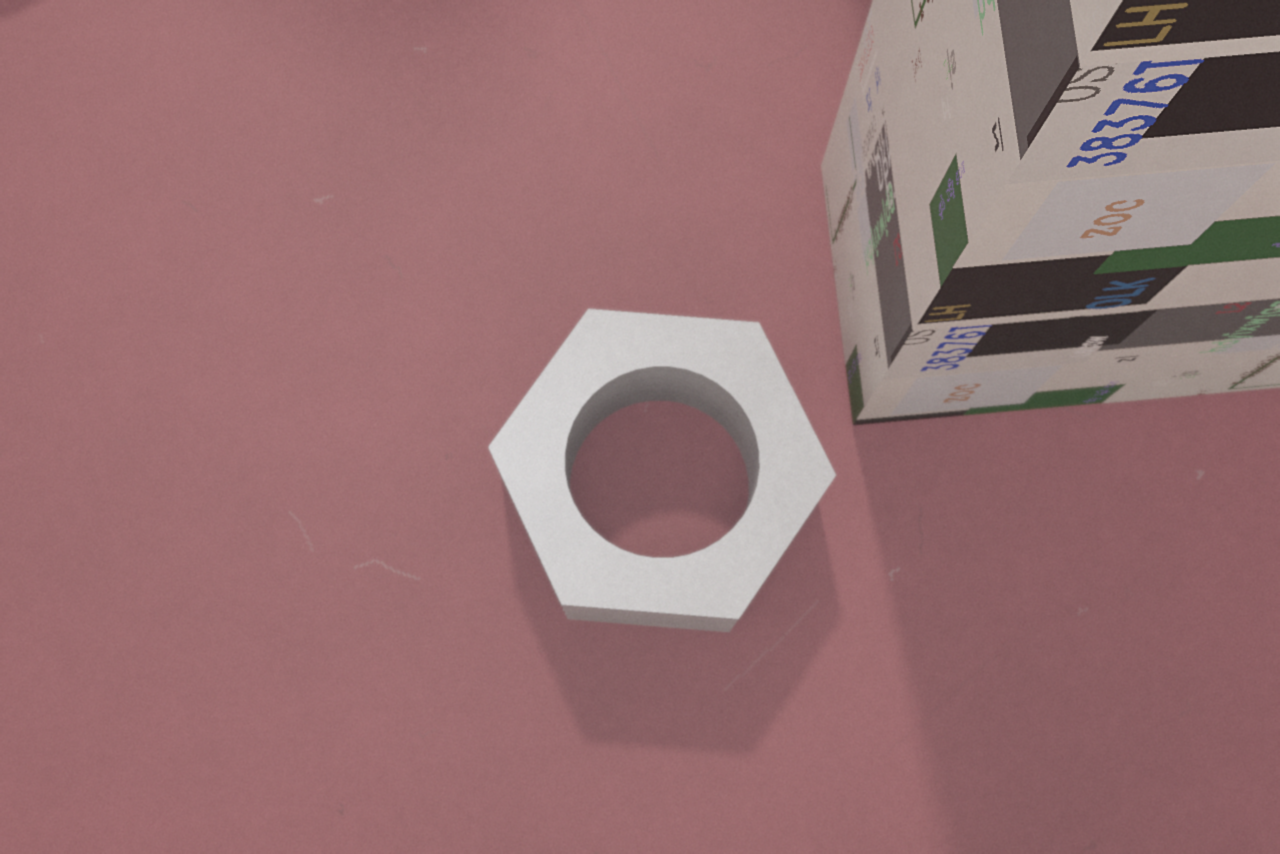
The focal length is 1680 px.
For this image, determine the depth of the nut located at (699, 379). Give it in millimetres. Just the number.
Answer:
220
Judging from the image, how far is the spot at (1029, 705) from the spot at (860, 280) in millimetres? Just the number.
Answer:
63
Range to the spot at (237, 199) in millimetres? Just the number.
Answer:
243
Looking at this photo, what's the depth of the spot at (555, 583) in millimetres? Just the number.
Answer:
211
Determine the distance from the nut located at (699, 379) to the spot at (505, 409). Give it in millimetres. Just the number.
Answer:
32
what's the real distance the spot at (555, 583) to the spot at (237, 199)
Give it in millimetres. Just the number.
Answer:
77
